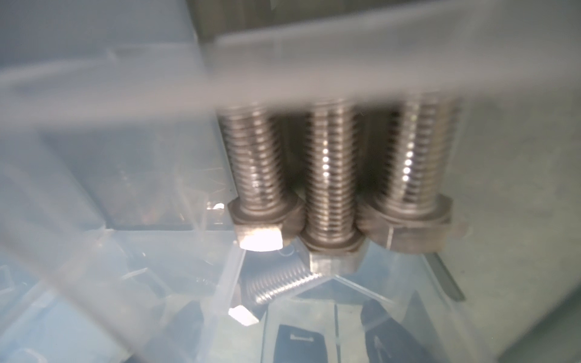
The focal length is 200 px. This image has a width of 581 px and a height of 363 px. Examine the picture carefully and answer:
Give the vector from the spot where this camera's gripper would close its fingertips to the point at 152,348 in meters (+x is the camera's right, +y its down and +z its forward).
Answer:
(-0.065, 0.024, 0.010)

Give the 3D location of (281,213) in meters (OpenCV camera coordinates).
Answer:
(0.000, 0.006, 0.064)

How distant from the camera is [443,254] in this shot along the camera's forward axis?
92mm

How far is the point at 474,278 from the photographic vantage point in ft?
0.32

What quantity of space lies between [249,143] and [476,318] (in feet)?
0.51

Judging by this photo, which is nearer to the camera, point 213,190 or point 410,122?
point 410,122

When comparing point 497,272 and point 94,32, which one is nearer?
point 94,32

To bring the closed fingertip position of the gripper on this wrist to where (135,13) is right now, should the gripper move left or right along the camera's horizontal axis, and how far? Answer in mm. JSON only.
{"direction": "left", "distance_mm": 36}

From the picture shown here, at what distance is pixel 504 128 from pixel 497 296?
0.09 meters

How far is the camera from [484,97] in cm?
5.7

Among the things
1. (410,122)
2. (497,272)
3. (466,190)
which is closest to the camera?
(410,122)

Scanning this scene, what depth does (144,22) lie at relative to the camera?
5.3cm

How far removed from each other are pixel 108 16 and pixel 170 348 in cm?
9.2

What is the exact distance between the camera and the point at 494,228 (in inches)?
3.19

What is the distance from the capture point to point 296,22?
0.05m

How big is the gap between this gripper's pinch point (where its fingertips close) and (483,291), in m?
0.10

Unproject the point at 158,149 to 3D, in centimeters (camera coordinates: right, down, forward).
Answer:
(-4.4, -1.6, 7.4)

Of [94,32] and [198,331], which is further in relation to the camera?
[198,331]

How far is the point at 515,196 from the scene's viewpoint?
0.238 feet

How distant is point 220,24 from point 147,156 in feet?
0.17

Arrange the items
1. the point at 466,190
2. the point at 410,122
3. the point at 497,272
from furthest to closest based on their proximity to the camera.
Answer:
the point at 497,272
the point at 466,190
the point at 410,122

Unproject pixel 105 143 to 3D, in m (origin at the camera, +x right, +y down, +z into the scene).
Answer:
(-0.065, -0.018, 0.075)

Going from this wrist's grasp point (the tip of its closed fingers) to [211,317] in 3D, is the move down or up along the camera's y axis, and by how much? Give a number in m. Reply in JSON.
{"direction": "down", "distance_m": 0.018}

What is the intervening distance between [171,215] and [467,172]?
11.7 centimetres

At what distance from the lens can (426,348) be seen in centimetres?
12.8

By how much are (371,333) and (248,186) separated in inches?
2.93

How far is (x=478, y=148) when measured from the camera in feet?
0.21
